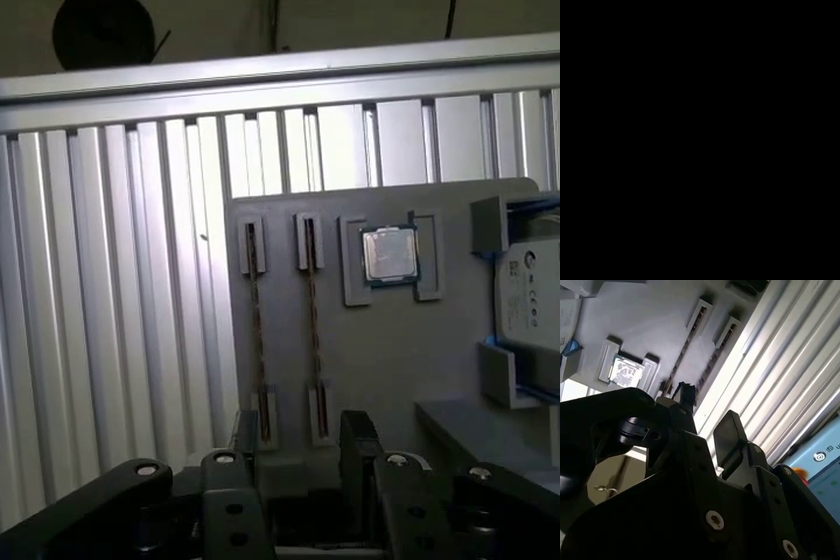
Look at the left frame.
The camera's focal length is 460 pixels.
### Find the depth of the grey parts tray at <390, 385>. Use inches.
It's about 12.1 in away.

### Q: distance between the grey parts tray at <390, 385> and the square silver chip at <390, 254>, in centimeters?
Around 8.7 cm.

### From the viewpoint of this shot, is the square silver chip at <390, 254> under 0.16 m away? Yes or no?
No

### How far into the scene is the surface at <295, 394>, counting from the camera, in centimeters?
30.5 cm or so.

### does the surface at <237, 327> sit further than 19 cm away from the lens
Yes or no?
Yes

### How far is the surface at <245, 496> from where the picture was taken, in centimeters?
I'd estimate 9.4 cm.

